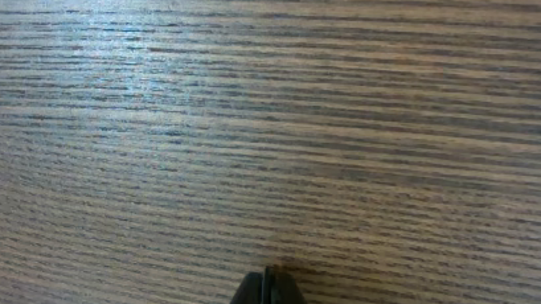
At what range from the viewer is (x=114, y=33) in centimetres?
10.1

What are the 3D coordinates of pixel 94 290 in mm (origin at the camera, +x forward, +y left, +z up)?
(114, 46, -36)

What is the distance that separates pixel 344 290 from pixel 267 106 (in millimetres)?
45

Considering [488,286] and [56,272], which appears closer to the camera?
[488,286]

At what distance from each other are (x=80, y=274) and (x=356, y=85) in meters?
0.086

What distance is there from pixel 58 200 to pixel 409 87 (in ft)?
0.302

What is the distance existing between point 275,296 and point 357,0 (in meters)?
0.063

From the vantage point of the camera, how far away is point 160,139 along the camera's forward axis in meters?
0.104

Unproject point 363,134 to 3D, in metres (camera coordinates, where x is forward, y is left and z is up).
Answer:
(0.094, -0.020, 0.004)

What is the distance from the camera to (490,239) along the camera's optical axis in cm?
9.3

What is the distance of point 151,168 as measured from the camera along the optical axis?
106mm

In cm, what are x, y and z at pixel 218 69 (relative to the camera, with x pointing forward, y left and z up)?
(9.9, 1.2, 1.9)

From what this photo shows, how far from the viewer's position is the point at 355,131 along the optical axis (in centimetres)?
9.4

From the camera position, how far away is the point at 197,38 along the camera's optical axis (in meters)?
0.098

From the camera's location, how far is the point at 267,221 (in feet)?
0.334

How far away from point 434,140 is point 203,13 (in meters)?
0.059

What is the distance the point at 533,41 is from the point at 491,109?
0.051ft

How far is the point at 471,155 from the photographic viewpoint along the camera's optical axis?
91 millimetres

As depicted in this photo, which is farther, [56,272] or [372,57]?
[56,272]

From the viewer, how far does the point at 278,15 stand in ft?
0.312
